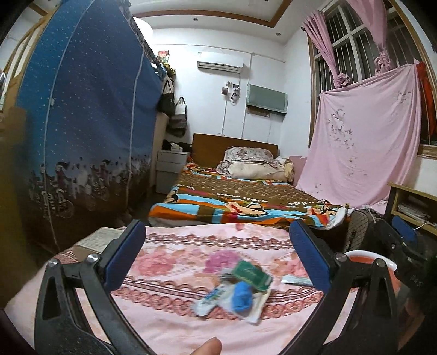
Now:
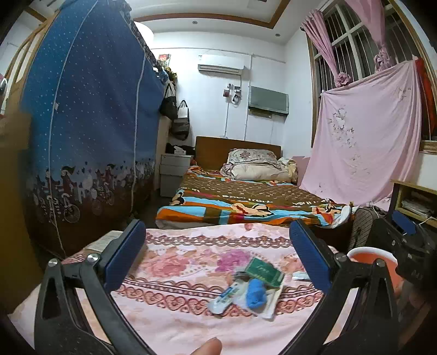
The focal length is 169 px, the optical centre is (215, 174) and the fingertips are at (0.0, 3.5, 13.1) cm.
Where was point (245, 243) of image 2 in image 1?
[235, 244]
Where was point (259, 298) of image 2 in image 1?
[245, 301]
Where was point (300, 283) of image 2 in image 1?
[290, 287]
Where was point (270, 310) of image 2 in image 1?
[256, 314]
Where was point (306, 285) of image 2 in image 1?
[296, 289]
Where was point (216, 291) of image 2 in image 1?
[201, 292]
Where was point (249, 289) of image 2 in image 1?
[235, 292]
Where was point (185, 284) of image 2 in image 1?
[171, 284]
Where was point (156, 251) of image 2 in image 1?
[146, 249]
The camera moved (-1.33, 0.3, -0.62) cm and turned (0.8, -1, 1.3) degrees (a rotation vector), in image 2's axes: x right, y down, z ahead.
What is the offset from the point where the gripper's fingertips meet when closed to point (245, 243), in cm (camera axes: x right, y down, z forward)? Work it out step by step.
Match in image 1: (235, 244)
Lens distortion: small
With the camera's turn undone = (235, 244) rotated by (-0.8, 1, -1.3) degrees = (240, 246)
Shift in x = 240 - 245 = -5 px, too small to triangulate
Depth ≈ 34.2 cm
Right of the camera ≈ 6.4 cm
Down from the camera ≈ 15.1 cm
Offset = (right, down, depth) - fingertips = (6.4, 15.1, 34.2) - (0.0, 3.5, 13.1) = (6.4, 11.6, 21.1) cm
Between the fingers? no
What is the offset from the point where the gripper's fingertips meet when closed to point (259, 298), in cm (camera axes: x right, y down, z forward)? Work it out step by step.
Match in image 1: (245, 301)
Lens distortion: too large to triangulate
Depth ≈ 17.5 cm
Right of the camera ≈ 5.9 cm
Down from the camera ≈ 16.7 cm
Offset = (right, down, depth) - fingertips = (5.9, 16.7, 17.5) - (0.0, 3.5, 13.1) = (5.9, 13.2, 4.4) cm
Between the fingers? no
